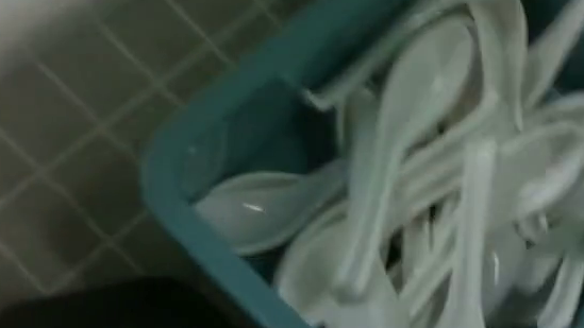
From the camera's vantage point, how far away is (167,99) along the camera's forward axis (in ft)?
1.656

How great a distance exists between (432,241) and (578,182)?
0.271 feet

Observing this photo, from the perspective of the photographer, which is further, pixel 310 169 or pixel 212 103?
pixel 310 169

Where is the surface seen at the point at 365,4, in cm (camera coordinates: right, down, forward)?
(3.4, -7.4, 45.5)

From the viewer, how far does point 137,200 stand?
1.576 ft

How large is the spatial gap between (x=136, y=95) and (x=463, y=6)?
0.572 feet

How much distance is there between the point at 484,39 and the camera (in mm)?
495

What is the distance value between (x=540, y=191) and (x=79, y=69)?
9.35 inches

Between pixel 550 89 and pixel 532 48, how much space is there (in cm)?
4.5

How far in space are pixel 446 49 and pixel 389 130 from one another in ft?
0.170

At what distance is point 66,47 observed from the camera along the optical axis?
1.636ft

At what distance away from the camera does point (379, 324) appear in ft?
1.432

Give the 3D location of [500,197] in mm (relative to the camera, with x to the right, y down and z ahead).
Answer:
(101, 16, 463)

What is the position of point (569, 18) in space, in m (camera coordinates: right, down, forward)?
(0.149, -0.078, 0.517)

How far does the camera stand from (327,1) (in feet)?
1.462

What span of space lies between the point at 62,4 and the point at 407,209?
195mm

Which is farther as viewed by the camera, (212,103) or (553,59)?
(553,59)

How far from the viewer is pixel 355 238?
45.0cm

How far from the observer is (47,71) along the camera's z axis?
1.610 feet

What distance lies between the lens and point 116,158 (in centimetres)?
48.5
